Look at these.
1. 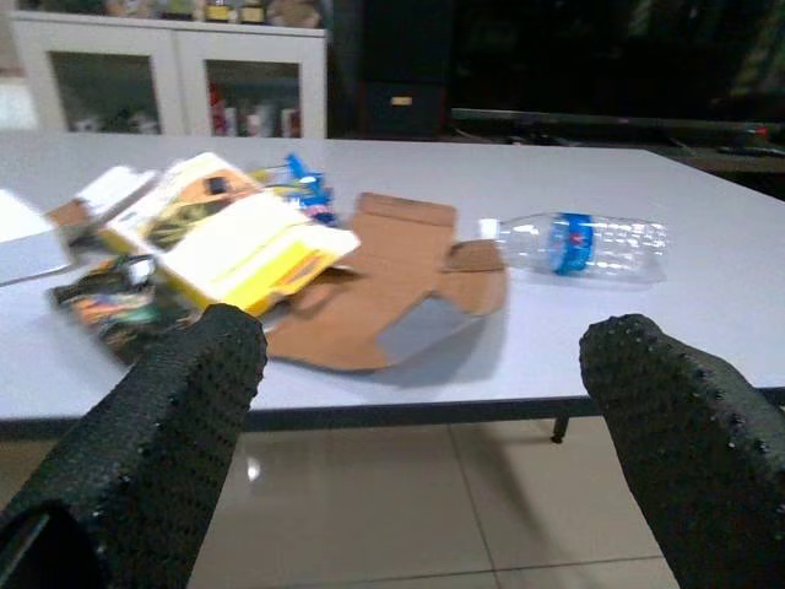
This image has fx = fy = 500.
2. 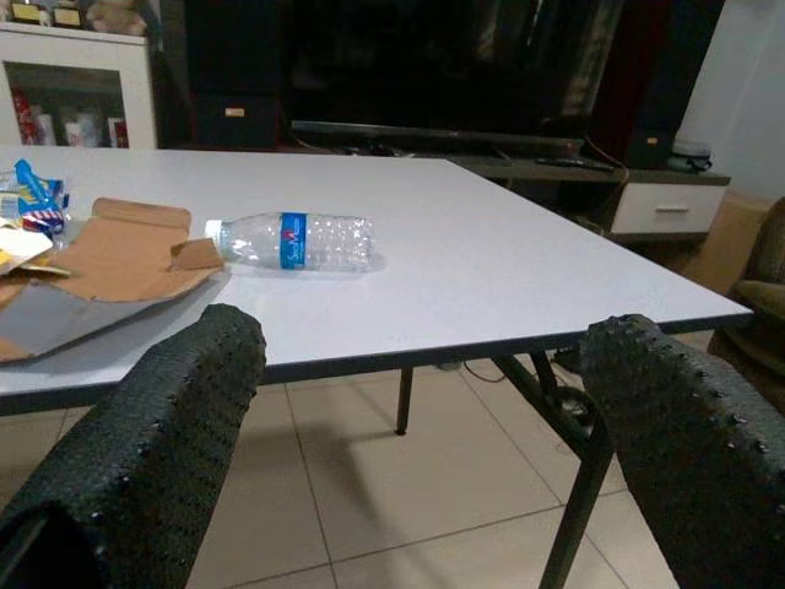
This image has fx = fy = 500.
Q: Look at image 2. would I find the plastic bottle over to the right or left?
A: left
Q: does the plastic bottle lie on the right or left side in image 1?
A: right
